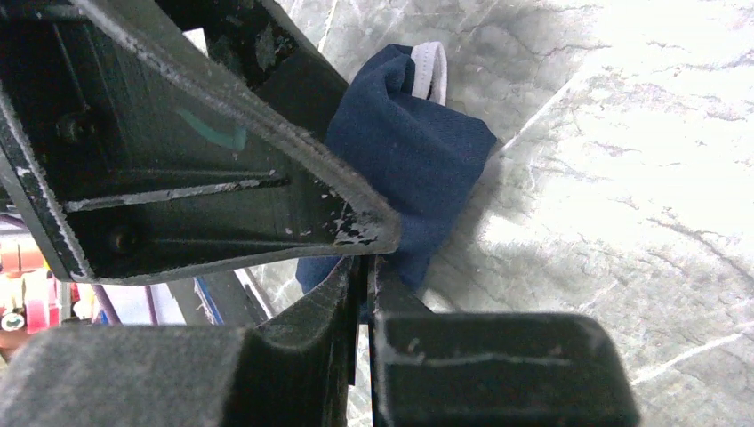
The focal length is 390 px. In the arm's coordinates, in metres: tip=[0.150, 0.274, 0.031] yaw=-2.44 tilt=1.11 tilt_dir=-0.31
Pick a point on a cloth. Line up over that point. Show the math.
Cloth: at (417, 147)
Where the gripper would land: (369, 260)
Gap right in the image ≈ 0.029 m
Gap up in the image ≈ 0.039 m
Image right, in the arm's axes = (cos(yaw), sin(yaw)) = (cos(-2.44), sin(-2.44)) = (-0.764, -0.645)
Image up, in the arm's axes = (-sin(yaw), cos(yaw)) = (0.645, -0.764)
Move = gap right × image right + gap up × image up = 0.029 × (-0.764, -0.645) + 0.039 × (0.645, -0.764) = (0.003, -0.049) m
New position = tip + move = (0.150, 0.274) + (0.003, -0.049) = (0.153, 0.225) m
Distance to move = √(0.003² + (-0.049)²) = 0.049 m
Lined up before moving (within 0.02 m)? 0.049 ≥ 0.02, so no
